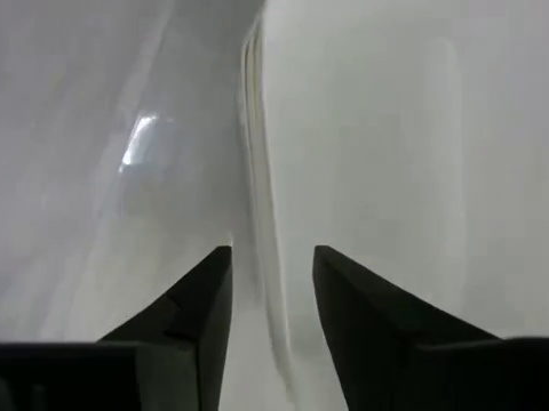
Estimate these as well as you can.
[request] Are the camera and pixel x=81, y=151 separated by more than 10cm? Return a boolean.
[reply] true
[request] Based on this photo, what's the distance between pixel x=81, y=151 and pixel x=531, y=93 (cm)?
[reply] about 33cm
[request] Estimate depth: pixel x=192, y=43. Answer in cm.
[reply] about 23cm
[request] Pixel x=379, y=305 — depth (cm)?
[reply] about 7cm
